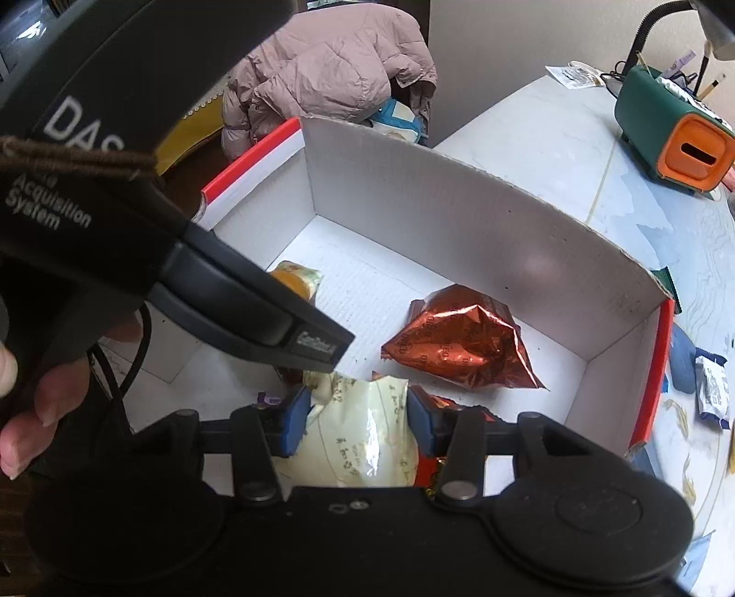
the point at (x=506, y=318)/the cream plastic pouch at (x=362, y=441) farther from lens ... The point at (x=506, y=318).
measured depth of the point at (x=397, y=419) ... 12 centimetres.
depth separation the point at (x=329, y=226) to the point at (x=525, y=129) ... 8 centimetres.
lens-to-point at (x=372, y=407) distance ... 12 centimetres.
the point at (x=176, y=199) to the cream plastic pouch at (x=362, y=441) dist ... 156 centimetres.
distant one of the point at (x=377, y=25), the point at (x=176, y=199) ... The point at (x=176, y=199).
